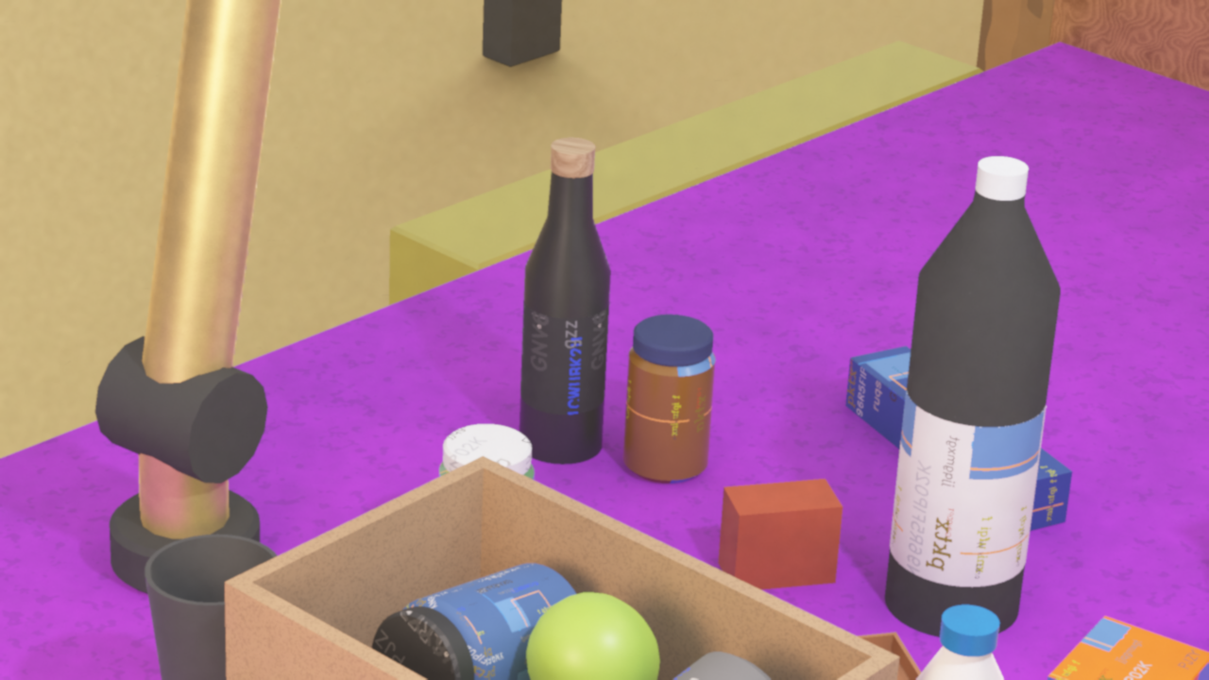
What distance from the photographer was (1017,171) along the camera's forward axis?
167.9 centimetres

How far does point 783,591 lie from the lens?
182.8 centimetres

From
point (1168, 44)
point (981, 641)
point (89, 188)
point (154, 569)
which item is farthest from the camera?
point (89, 188)

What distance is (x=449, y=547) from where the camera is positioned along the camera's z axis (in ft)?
5.287

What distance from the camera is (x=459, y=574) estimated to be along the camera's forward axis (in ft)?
5.341

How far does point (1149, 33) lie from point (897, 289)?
0.604 meters

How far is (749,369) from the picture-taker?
211.2 centimetres

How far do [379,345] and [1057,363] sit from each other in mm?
522

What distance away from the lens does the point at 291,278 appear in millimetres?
4198

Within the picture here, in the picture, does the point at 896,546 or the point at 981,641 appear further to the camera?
the point at 896,546

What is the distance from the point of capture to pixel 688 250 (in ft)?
7.549

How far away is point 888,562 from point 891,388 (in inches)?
8.73

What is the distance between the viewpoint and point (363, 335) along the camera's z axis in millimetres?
2135

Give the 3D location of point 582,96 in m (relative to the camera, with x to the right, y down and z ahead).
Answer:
(-0.039, -0.429, 4.913)

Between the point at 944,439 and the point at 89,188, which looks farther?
the point at 89,188

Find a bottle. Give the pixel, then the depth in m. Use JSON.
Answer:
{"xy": [566, 317], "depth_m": 1.916}

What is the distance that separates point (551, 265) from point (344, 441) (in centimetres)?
20.8

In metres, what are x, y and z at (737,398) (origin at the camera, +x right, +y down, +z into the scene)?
(0.099, 0.043, 2.070)
